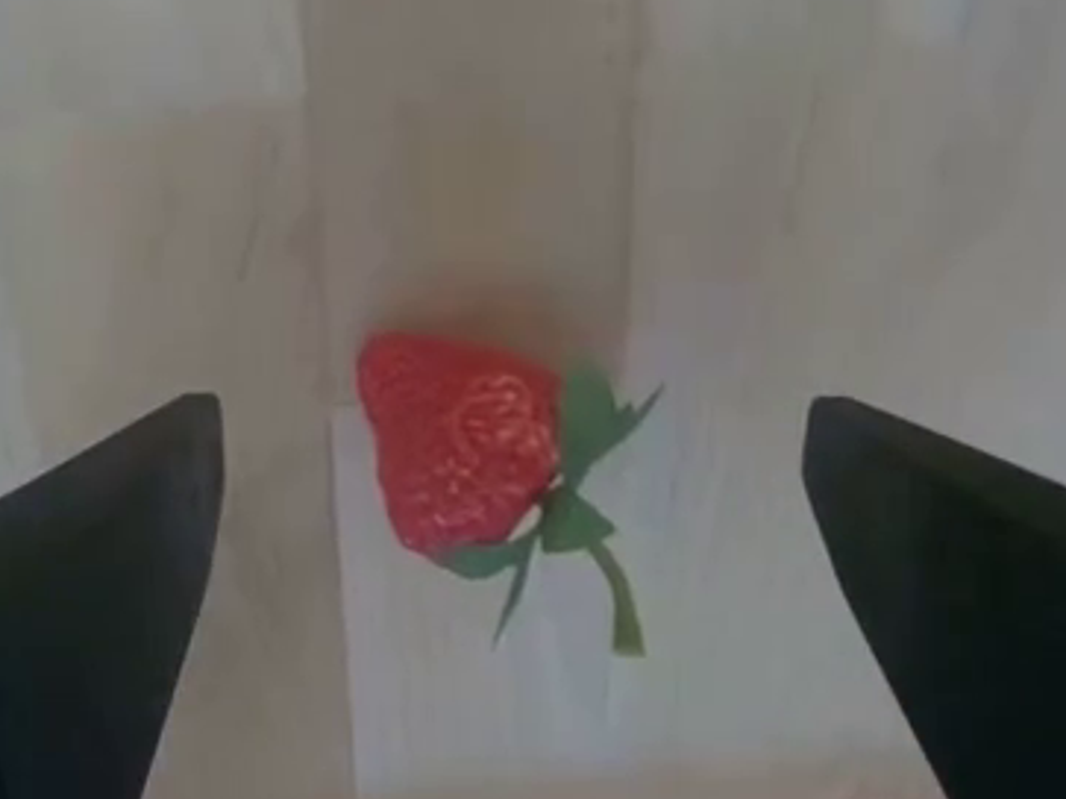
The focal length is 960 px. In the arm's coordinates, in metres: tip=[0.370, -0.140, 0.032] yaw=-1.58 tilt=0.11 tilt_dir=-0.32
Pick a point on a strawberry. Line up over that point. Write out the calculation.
Strawberry: at (468, 447)
Going straight down, the gripper lands at: (485, 415)
Error right in the picture ≈ -0.003 m
Error up in the picture ≈ -0.004 m
Picture right, in the arm's axes = (cos(yaw), sin(yaw)) = (cos(-1.58), sin(-1.58)) = (-0.009, -1.000)
Picture up, in the arm's axes = (-sin(yaw), cos(yaw)) = (1.000, -0.009)
Move = error right · picture right + error up · picture up = -0.003 · (-0.009, -1.000) + (-0.004) · (1.000, -0.009) = (-0.004, 0.003) m
Target = tip + move = (0.370, -0.140) + (-0.004, 0.003) = (0.366, -0.137) m
Length of the move = √((-0.004)² + 0.003²) = 0.005 m
Lined up before moving (within 0.02 m)? 0.005 < 0.02, so yes
